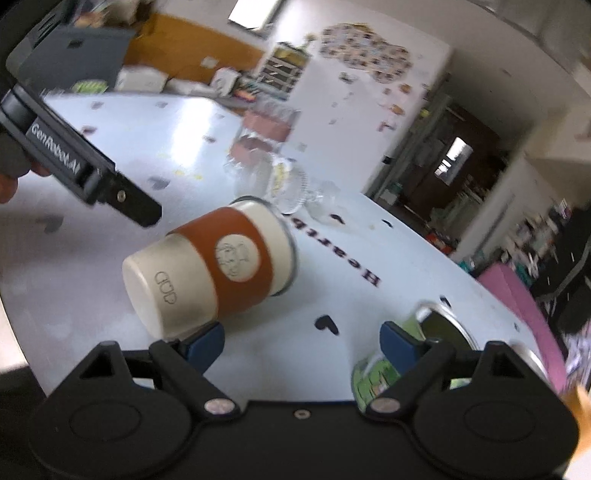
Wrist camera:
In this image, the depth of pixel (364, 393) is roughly 7.7 in.
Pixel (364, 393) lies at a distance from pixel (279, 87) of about 107.8 in.
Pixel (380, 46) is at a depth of 80.4 in.
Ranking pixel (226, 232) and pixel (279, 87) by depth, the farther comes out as pixel (279, 87).
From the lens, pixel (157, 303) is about 5.5 in away.
